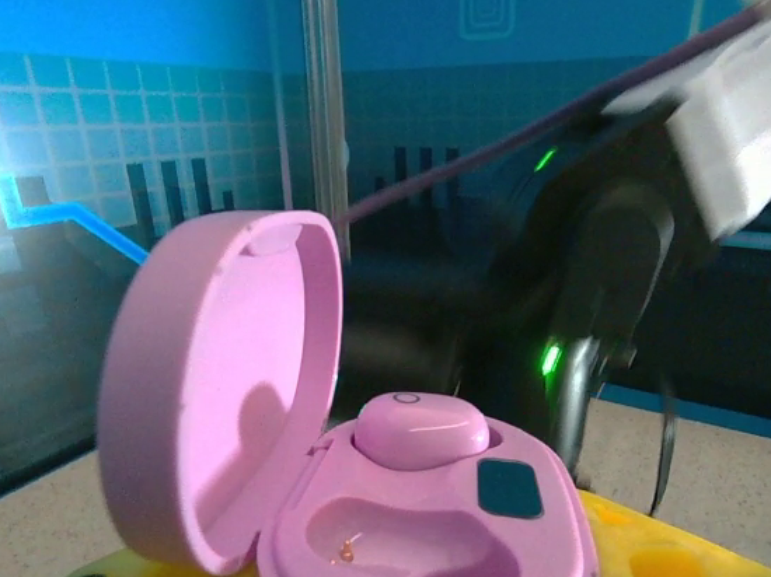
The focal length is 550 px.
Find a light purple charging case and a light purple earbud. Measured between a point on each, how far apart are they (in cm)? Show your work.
Light purple charging case: at (383, 562), depth ≈ 6.1 cm
Light purple earbud: at (408, 430), depth ≈ 7.6 cm
Difference in the image plane ≈ 1.2 cm
Depth difference = 7.6 − 6.1 = 1.5 cm
Total distance = √(difference in the image plane² + depth difference²) = √(1.2² + 1.5²) = 1.9 cm
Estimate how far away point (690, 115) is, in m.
0.175
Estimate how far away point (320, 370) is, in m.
0.094
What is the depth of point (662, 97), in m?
0.183
